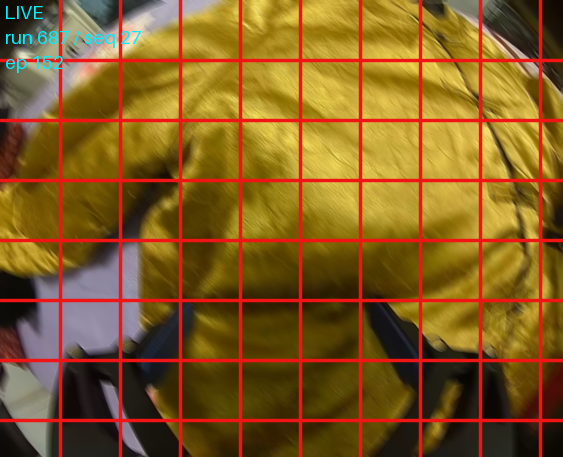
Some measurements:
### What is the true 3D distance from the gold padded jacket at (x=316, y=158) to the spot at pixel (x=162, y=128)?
8.0 cm

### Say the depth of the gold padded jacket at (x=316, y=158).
9.5 cm

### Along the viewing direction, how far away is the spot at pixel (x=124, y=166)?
8.9 cm

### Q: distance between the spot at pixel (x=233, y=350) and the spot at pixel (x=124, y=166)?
11.3 cm

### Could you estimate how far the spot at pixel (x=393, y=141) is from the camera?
10.0 cm

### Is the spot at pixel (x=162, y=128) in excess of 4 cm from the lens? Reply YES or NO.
YES

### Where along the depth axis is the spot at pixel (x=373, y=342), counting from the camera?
10.2 cm

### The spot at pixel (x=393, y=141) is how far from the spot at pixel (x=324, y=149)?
4.3 cm

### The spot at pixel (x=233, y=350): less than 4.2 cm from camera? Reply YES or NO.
NO

